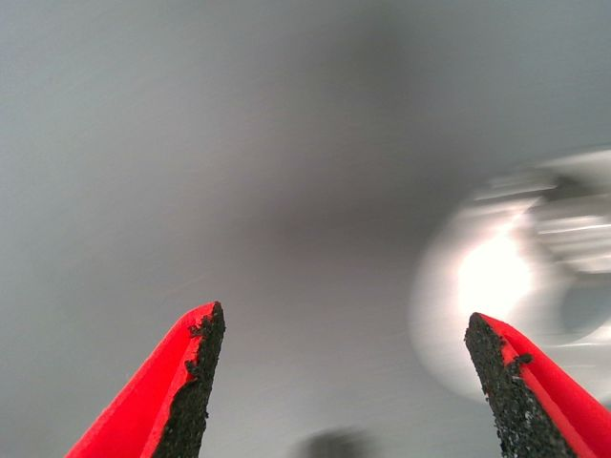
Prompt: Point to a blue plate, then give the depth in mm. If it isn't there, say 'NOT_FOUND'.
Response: NOT_FOUND

